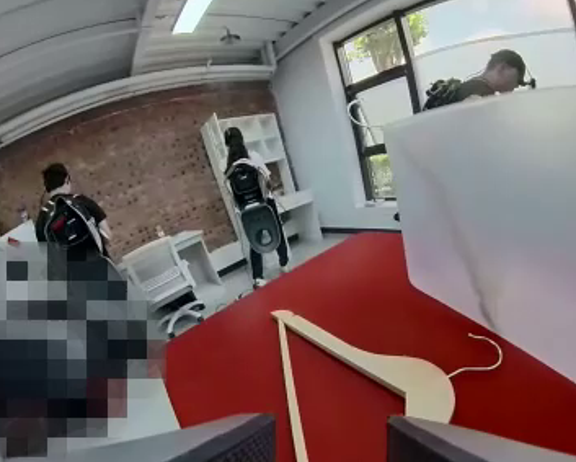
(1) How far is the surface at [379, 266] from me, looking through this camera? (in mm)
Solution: The depth of the surface at [379, 266] is 450 mm.
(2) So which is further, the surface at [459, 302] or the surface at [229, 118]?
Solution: Between the surface at [459, 302] and the surface at [229, 118], the one lying at greater depth is the surface at [229, 118].
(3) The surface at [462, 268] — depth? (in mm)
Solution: The surface at [462, 268] sits 229 mm from the camera.
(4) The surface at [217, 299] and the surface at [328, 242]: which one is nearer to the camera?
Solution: In the comparison between the surface at [217, 299] and the surface at [328, 242], the closer to the camera is the surface at [217, 299].
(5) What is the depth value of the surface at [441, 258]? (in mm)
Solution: The range from the camera to the surface at [441, 258] is 263 mm.
